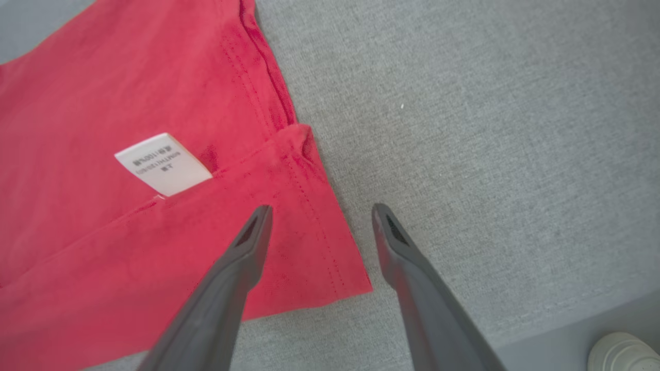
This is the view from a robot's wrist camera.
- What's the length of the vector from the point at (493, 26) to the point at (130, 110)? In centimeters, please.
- 21.1cm
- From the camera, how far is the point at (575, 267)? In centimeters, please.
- 11.1cm
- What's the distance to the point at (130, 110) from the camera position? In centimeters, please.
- 15.3cm
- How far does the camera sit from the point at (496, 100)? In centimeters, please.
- 12.0cm
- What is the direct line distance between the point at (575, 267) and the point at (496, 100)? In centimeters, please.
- 8.6cm
